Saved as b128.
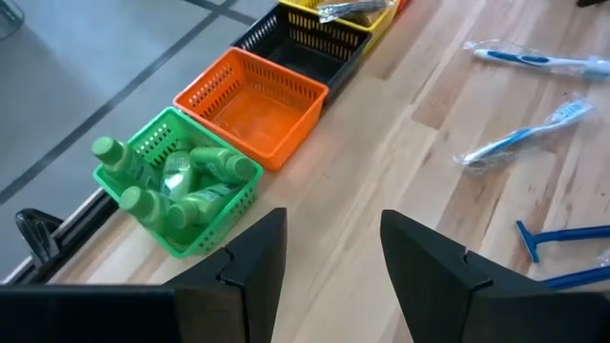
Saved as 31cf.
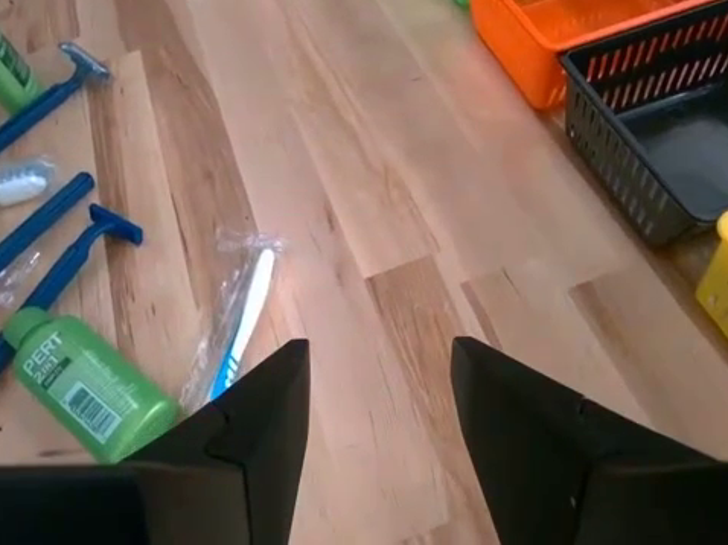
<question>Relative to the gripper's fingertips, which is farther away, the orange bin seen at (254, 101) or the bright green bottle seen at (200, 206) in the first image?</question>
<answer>The orange bin.</answer>
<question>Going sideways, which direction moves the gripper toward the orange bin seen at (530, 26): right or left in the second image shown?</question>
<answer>Right.</answer>
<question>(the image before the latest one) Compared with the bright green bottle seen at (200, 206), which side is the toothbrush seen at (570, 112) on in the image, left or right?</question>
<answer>Right.</answer>
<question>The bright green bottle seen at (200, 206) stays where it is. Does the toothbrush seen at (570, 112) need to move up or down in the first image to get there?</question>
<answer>Down.</answer>
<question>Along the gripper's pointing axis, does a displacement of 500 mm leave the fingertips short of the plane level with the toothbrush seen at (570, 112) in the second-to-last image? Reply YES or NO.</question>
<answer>NO.</answer>
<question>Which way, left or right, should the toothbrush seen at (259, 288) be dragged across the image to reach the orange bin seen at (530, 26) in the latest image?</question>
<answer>Right.</answer>
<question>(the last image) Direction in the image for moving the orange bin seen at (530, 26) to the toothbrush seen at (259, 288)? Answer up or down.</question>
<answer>Down.</answer>
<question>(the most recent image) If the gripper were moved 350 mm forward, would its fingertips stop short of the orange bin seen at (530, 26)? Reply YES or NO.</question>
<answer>NO.</answer>
